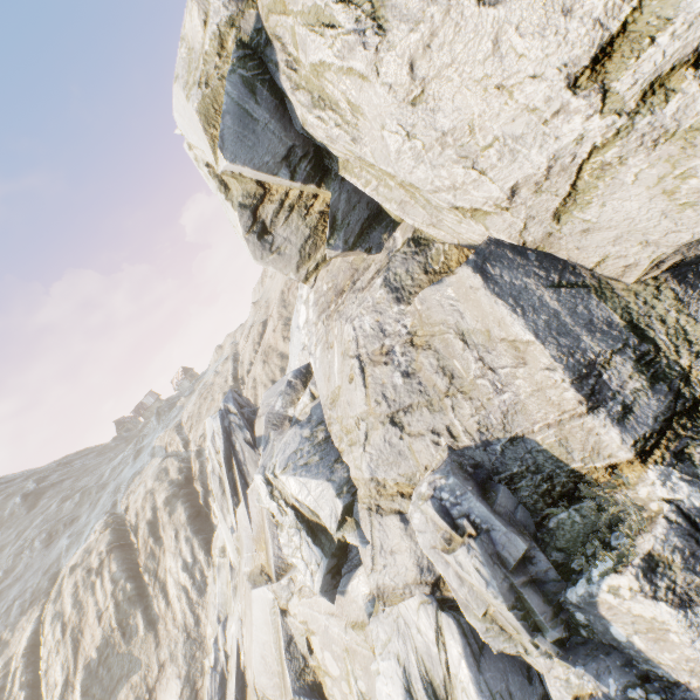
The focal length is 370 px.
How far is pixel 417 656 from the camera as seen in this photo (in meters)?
10.1

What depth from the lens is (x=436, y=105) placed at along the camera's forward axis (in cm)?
719

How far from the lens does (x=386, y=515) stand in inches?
450

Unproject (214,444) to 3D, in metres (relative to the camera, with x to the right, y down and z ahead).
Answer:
(-7.70, 5.33, 21.31)

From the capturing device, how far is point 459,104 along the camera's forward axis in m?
6.95

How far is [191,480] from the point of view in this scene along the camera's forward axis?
34.3 m

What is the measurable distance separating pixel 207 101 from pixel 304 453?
12122 mm

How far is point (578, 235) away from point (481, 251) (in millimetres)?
2012

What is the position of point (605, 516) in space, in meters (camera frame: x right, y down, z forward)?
(5.15, 3.35, 7.70)

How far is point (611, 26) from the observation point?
4940 millimetres

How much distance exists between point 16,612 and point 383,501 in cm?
4847

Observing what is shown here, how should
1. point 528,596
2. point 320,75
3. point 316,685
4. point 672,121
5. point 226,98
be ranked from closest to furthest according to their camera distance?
point 672,121 → point 528,596 → point 320,75 → point 226,98 → point 316,685

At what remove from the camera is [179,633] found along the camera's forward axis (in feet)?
78.6

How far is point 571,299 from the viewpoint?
8048 mm

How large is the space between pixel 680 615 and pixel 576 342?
16.3 ft

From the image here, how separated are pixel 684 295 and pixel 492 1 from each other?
20.2 feet

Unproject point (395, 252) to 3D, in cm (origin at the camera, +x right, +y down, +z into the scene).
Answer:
(139, -304, 1155)

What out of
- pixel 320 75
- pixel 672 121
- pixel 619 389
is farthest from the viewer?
pixel 320 75

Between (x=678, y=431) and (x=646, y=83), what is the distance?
5905 mm

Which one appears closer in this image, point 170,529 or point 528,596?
point 528,596

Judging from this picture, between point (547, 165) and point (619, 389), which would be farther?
point (619, 389)

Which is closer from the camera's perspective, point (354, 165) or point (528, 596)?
point (528, 596)

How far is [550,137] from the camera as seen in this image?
6.30m
